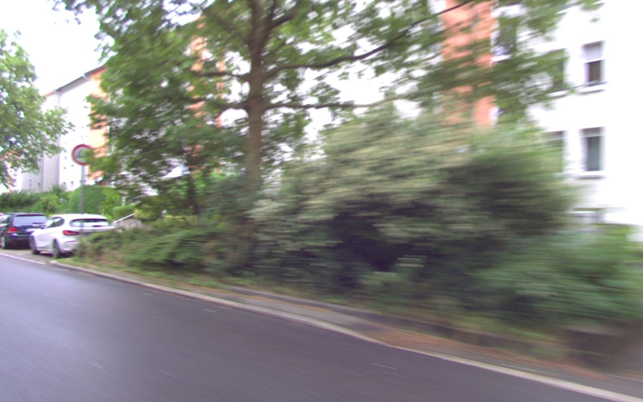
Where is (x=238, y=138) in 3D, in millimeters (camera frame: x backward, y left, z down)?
(-10697, 1791, -1333)

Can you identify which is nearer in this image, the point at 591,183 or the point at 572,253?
the point at 591,183

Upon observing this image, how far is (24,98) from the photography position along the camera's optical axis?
3898 centimetres

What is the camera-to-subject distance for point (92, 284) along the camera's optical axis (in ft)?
33.5

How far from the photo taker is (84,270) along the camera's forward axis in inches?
464

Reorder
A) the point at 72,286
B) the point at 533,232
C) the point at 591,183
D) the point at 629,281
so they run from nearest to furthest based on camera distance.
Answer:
the point at 591,183, the point at 629,281, the point at 533,232, the point at 72,286

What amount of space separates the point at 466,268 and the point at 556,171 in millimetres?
1459

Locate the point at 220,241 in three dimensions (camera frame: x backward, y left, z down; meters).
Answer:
(-9.36, 1.92, 0.75)

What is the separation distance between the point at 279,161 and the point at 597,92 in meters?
10.0

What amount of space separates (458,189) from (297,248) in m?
2.80

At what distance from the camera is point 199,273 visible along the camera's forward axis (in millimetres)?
9216

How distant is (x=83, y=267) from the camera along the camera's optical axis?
1227 cm

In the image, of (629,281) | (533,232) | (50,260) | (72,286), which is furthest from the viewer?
(50,260)

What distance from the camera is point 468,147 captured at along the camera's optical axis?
548 cm

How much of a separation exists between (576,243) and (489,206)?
1.05 meters

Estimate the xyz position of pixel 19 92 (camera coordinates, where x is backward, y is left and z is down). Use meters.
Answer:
(-38.47, 22.77, -8.01)

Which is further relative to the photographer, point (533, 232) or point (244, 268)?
point (244, 268)

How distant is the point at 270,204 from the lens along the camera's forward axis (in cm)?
733

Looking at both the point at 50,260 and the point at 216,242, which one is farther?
the point at 50,260

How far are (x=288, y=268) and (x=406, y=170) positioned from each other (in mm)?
3034

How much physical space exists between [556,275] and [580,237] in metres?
0.82

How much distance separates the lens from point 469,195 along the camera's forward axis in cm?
528

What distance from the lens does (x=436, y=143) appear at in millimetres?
5400
